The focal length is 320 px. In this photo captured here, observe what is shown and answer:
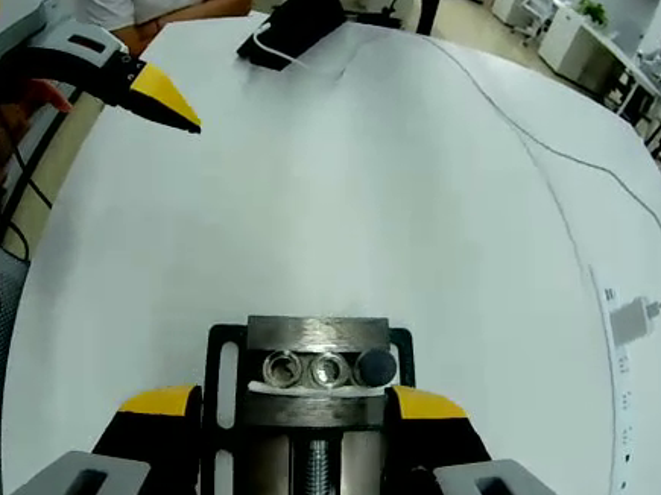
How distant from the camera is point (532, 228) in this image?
292 millimetres

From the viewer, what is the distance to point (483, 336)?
229 millimetres

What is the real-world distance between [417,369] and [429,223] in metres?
0.123

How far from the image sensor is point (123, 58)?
12.7 centimetres

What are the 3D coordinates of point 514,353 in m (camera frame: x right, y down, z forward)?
(0.154, 0.087, 0.226)

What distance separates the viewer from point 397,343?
21.0 centimetres

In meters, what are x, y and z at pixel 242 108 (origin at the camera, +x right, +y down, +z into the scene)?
(-0.090, -0.148, 0.309)

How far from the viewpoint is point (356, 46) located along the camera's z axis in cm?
41.2

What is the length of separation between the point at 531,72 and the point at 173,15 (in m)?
0.819

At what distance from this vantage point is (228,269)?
0.224m

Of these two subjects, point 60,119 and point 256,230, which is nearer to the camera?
point 256,230

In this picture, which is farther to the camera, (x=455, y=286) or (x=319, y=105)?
(x=319, y=105)

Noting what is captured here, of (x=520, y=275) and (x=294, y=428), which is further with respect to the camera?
(x=520, y=275)

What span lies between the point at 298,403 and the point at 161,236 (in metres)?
0.165

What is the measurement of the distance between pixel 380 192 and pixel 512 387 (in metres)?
0.203

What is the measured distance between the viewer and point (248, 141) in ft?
0.938

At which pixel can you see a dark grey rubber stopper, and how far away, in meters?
[376,369], 0.145 meters

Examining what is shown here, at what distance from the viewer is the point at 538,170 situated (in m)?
0.340
